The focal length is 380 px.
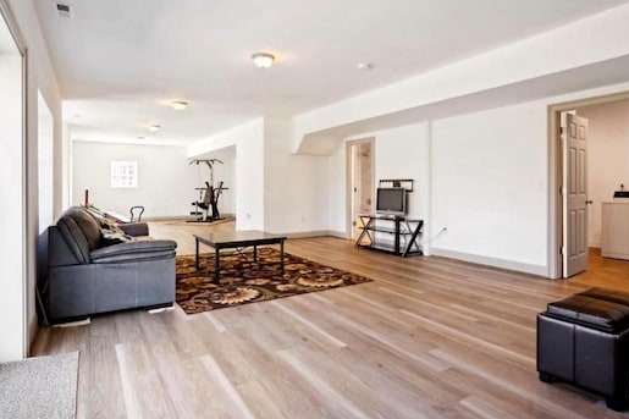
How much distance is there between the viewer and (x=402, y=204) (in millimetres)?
6582

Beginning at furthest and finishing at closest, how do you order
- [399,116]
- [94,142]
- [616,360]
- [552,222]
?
[94,142] > [399,116] > [552,222] > [616,360]

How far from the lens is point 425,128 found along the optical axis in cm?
621

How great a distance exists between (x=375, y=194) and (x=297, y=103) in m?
2.25

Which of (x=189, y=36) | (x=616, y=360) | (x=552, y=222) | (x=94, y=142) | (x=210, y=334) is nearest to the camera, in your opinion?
(x=616, y=360)

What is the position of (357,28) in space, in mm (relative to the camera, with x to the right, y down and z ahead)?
(392, -1667, 3440)

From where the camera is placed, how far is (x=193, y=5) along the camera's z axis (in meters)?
3.00

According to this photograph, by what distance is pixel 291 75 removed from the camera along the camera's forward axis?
192 inches

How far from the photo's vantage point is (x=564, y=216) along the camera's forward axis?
15.7 feet

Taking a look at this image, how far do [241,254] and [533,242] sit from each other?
4.16m

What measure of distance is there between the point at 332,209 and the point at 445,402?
6.70 metres

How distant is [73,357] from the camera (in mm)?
2516

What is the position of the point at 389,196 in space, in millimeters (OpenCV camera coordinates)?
(1332, -249, 6839)

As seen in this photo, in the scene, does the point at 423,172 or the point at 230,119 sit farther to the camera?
the point at 230,119

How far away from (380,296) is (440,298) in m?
0.59

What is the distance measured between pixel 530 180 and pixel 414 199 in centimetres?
200

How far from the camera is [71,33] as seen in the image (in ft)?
11.7

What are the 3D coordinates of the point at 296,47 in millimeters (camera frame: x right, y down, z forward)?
(-192, -1699, 3905)

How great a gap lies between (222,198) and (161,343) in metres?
11.5

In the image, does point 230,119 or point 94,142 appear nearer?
point 230,119

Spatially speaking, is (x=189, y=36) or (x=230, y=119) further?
(x=230, y=119)

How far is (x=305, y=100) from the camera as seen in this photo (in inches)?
249

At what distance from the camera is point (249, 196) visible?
839 centimetres
